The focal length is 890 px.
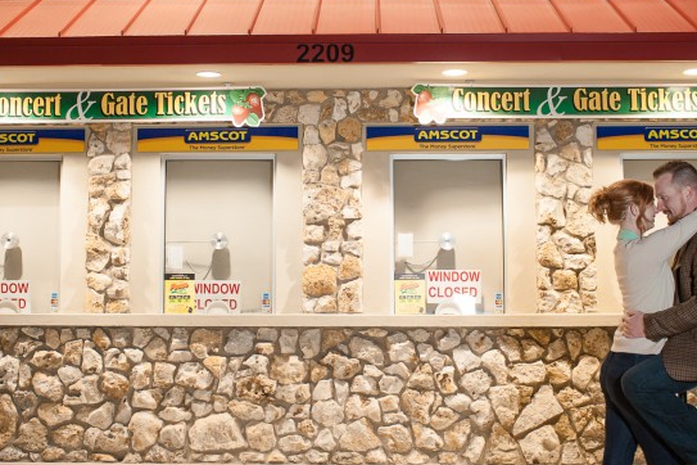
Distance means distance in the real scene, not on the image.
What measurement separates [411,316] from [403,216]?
0.97 metres

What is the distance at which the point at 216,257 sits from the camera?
8.36 m

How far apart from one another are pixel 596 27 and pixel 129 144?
14.1 feet

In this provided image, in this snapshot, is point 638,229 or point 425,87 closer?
point 638,229

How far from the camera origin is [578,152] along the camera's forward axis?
8.12 metres

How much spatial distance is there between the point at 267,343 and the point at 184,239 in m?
1.30

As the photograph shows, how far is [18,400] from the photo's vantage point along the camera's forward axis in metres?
8.06

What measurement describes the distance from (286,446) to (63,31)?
4085mm

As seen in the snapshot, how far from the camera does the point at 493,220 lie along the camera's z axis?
8275 mm

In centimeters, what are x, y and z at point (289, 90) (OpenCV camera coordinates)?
(-55, -132, 820)

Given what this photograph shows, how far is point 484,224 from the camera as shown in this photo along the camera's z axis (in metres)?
8.27

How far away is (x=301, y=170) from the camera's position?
8.18 meters

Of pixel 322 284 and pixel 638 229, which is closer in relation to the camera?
pixel 638 229

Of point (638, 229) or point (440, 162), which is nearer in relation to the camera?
point (638, 229)

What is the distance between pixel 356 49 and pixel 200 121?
1.77 m

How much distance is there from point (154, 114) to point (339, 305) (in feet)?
8.00

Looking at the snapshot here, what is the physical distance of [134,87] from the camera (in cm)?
818

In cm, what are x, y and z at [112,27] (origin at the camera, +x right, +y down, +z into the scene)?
(-202, -175, 753)

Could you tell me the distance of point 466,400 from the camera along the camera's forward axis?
793 cm

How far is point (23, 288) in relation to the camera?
838cm

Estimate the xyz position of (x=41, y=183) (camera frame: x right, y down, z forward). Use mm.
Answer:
(-2945, -476, 8488)
